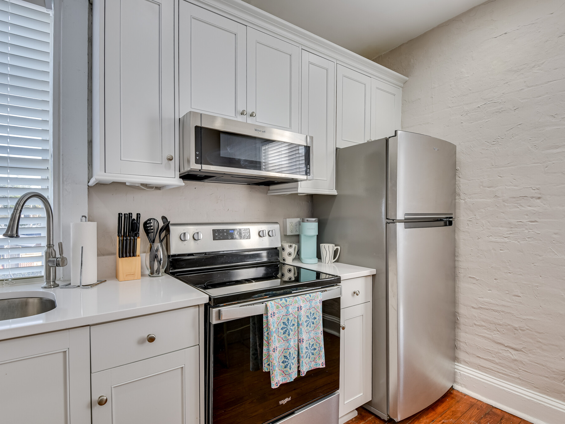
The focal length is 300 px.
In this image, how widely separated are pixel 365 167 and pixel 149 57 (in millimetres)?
1402

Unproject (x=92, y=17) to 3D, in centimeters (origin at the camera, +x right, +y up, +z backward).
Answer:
(-97, 99, -153)

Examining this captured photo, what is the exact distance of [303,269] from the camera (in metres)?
1.93

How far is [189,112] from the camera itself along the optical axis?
1.50 m

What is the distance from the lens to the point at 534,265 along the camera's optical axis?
6.31ft

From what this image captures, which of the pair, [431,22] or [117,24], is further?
[431,22]

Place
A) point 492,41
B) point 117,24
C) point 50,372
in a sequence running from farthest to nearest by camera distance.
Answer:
point 492,41 → point 117,24 → point 50,372

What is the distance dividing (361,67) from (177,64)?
1458 mm

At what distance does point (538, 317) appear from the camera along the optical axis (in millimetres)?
1898

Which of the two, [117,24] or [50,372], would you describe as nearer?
[50,372]

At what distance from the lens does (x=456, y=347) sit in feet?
7.51

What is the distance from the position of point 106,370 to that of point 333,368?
1.13 metres

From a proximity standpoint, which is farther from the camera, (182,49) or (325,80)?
(325,80)

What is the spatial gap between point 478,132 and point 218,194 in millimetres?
1890

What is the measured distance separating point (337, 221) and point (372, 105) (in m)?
1.01

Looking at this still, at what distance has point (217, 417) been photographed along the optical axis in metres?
1.27

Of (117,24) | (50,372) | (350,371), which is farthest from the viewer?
(350,371)

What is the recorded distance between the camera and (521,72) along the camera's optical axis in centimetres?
201

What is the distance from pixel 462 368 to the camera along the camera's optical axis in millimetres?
2240

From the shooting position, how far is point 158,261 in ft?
5.42

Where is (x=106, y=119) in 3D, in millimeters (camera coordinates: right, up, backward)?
(-815, 426, -1386)

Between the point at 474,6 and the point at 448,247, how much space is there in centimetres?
175

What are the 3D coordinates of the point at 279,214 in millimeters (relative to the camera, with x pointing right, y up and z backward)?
(-22, -19, -2332)
